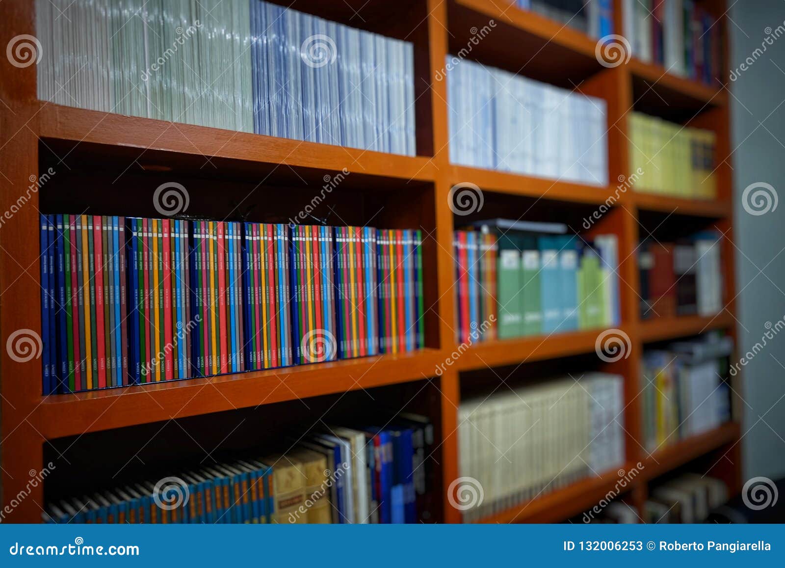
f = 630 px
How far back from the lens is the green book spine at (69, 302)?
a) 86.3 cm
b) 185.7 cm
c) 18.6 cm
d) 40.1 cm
a) 86.3 cm
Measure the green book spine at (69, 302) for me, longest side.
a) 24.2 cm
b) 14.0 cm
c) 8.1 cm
a) 24.2 cm
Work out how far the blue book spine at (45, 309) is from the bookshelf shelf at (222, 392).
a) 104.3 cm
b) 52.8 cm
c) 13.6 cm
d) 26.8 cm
d) 26.8 cm
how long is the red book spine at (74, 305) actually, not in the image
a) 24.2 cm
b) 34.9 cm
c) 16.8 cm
a) 24.2 cm
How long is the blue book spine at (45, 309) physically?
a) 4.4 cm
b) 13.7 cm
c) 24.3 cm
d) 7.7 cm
c) 24.3 cm
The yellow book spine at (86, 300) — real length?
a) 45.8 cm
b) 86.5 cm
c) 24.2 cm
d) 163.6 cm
c) 24.2 cm
